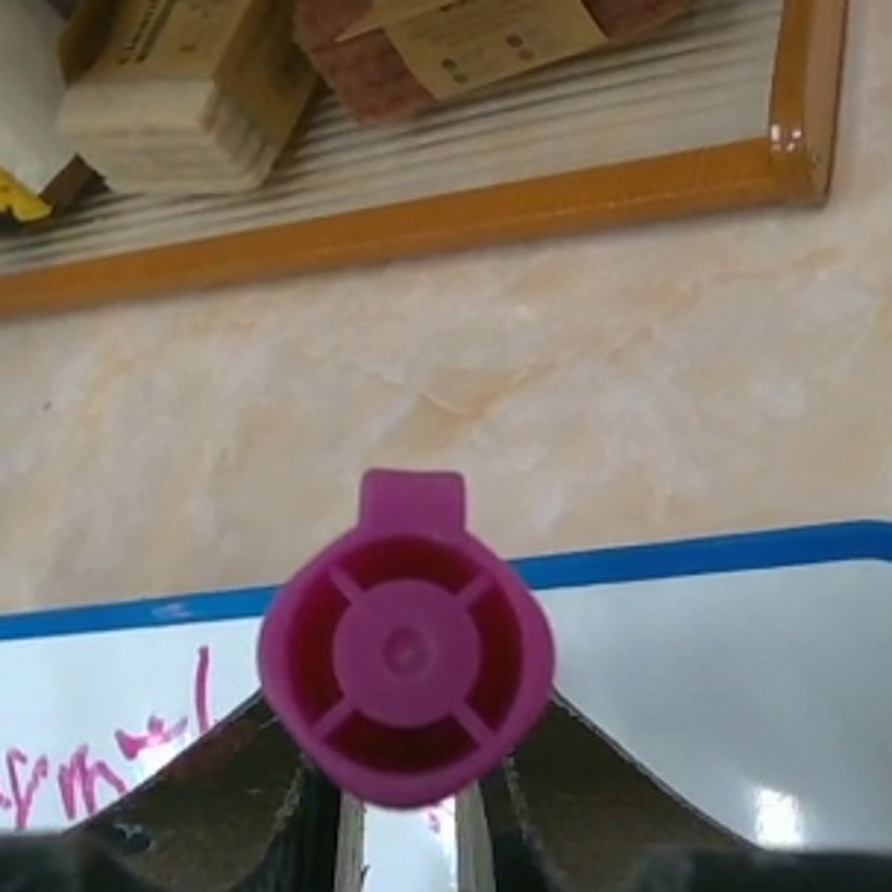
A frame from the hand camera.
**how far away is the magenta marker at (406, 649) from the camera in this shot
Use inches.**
About 3.0 inches.

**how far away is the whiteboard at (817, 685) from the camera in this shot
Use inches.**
About 7.1 inches.

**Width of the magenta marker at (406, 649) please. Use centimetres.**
1.8 centimetres, roughly.

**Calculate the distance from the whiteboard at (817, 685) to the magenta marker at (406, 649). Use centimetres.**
Best guess: 12.2 centimetres.

